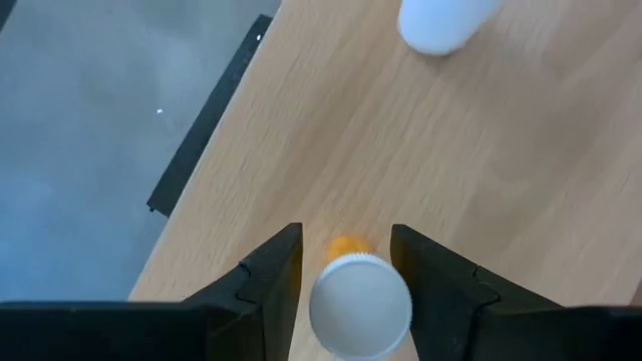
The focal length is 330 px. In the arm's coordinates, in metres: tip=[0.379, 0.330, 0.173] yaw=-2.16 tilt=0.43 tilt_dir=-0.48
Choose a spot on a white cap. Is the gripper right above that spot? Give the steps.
White cap: at (358, 300)
Where the gripper would land: (353, 239)
Error right in the picture ≈ 0.001 m
Error up in the picture ≈ -0.012 m
Picture right, in the arm's axes = (cos(yaw), sin(yaw)) = (cos(-2.16), sin(-2.16)) = (-0.556, -0.831)
Picture up, in the arm's axes = (-sin(yaw), cos(yaw)) = (0.831, -0.556)
Move = error right · picture right + error up · picture up = 0.001 · (-0.556, -0.831) + (-0.012) · (0.831, -0.556) = (-0.011, 0.006) m
New position = tip + move = (0.379, 0.330) + (-0.011, 0.006) = (0.368, 0.336) m
Distance to move = √((-0.011)² + 0.006²) = 0.013 m
Lined up (within 0.02 m)? 0.013 < 0.02, so yes
